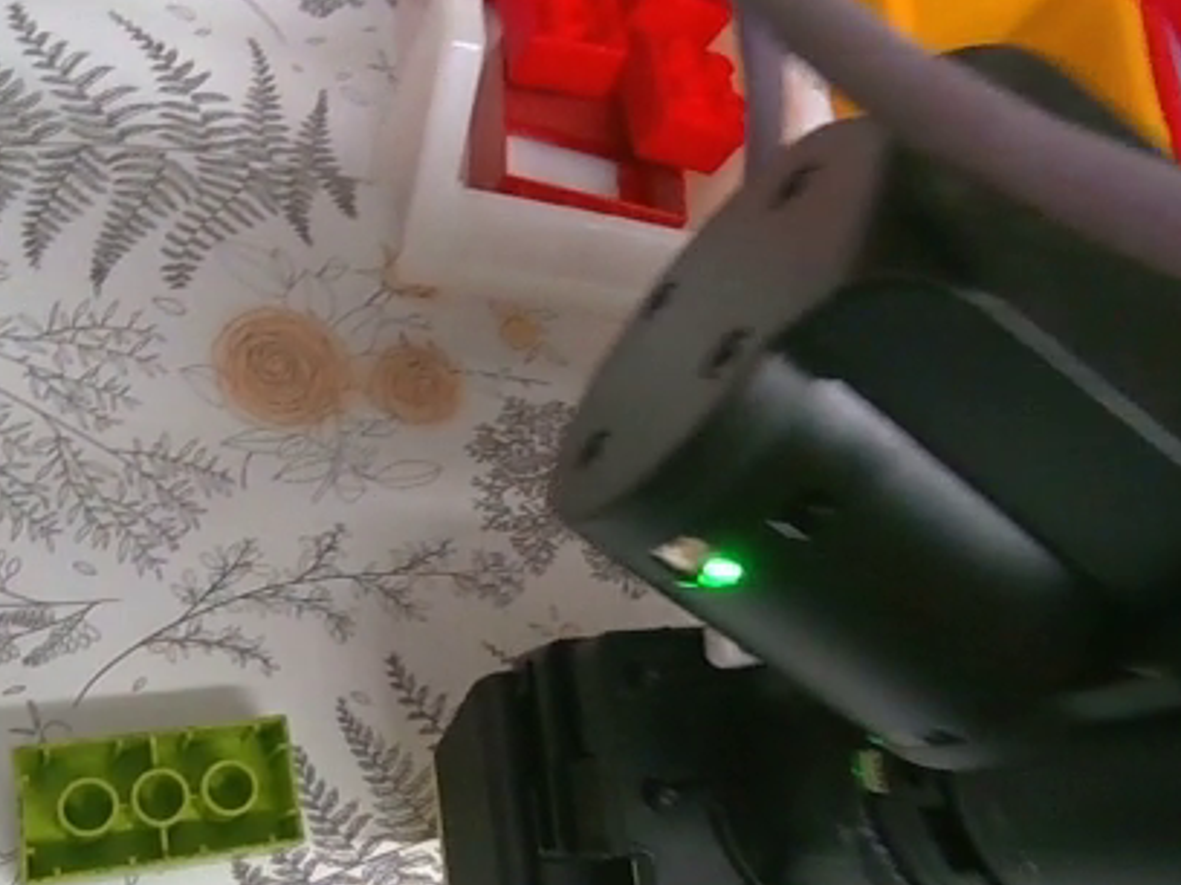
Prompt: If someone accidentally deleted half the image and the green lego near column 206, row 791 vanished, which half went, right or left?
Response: left

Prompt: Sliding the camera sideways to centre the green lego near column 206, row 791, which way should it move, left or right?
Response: left

